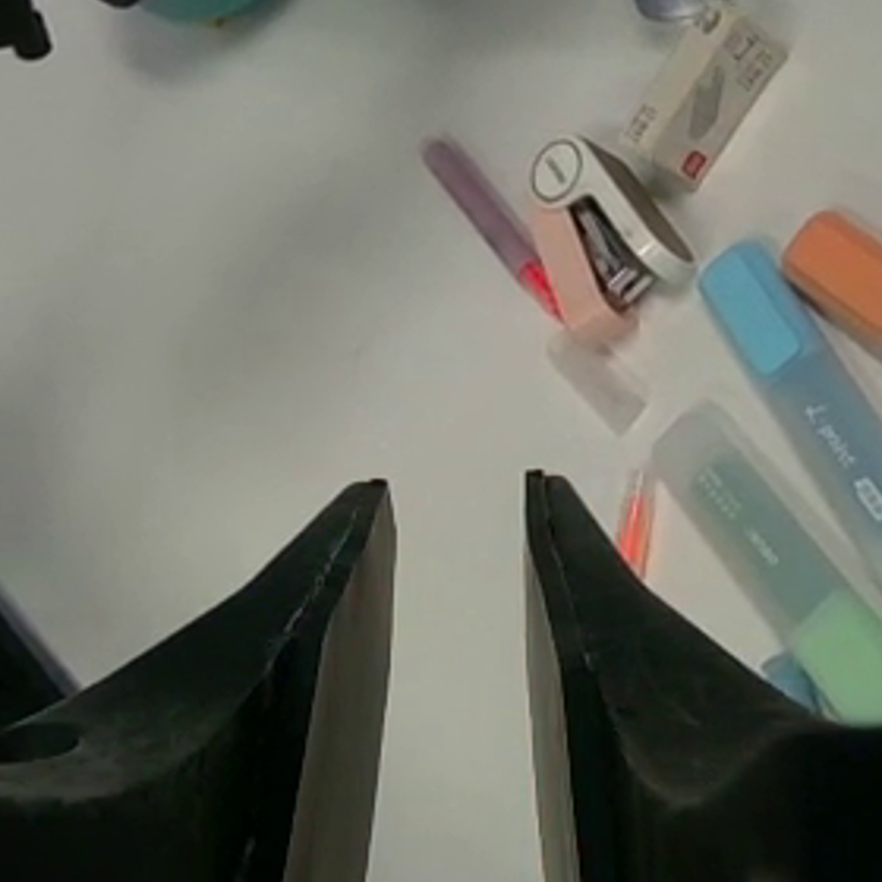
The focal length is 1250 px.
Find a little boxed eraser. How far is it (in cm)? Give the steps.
Pixel: (722, 64)
Endpoints: (650, 166), (752, 22)
Apparent size = √((752 - 650)² + (166 - 22)²) = 176 px
True size ≈ 5.2 cm
Distance = focal length × true size / apparent size = 1250 × 5.2 / 176 = 36.9 cm
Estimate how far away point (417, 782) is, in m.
0.410
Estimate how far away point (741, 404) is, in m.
0.370
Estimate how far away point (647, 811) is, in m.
0.050
